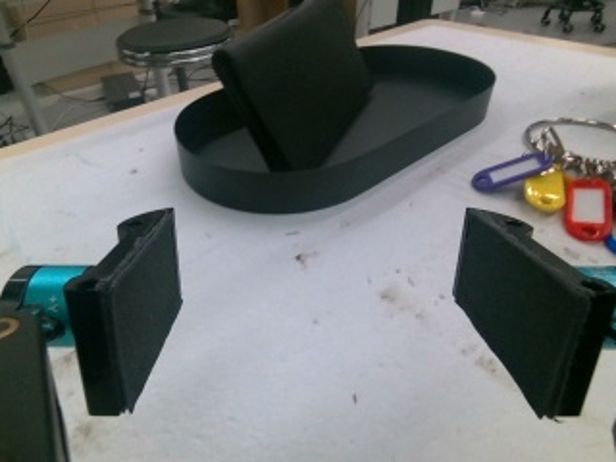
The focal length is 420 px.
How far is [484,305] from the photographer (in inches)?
3.89

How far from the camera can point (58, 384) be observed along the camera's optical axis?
0.163 m

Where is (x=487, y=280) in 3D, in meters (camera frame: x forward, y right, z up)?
(0.097, 0.040, -0.011)

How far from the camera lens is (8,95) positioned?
77.11 inches

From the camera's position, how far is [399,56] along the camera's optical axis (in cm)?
43.3

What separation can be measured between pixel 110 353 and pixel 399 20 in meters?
1.474

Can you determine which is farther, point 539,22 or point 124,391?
point 539,22

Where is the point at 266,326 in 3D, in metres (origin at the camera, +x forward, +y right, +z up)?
(0.188, -0.019, -0.043)

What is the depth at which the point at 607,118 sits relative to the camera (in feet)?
1.197

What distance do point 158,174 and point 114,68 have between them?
210.0 cm

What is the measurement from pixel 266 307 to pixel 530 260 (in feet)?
0.439

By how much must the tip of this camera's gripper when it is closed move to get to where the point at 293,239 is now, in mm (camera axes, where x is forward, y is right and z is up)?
(124, -11, 1)

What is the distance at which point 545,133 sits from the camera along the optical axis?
11.61 inches

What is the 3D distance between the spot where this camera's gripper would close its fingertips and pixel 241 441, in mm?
82

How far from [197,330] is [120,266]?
0.397 feet

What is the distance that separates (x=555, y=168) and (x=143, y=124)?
12.55 inches

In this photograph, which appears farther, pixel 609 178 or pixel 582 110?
pixel 582 110

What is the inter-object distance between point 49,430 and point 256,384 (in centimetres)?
12.8

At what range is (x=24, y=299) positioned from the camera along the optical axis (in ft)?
0.246

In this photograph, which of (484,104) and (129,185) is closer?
(129,185)

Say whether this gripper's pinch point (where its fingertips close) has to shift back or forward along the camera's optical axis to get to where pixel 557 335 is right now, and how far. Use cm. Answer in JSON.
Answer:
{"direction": "back", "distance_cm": 3.8}

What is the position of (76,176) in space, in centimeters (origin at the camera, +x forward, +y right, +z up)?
(29.3, -17.0, 4.0)

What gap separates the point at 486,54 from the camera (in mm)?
511

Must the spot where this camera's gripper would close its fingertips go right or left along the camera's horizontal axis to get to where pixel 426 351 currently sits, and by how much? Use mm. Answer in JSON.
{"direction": "right", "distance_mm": 47}

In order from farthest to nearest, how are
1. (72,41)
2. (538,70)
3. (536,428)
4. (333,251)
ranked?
(72,41)
(538,70)
(333,251)
(536,428)

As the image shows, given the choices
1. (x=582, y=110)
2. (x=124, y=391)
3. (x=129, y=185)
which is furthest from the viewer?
(x=582, y=110)

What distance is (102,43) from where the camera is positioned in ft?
5.103
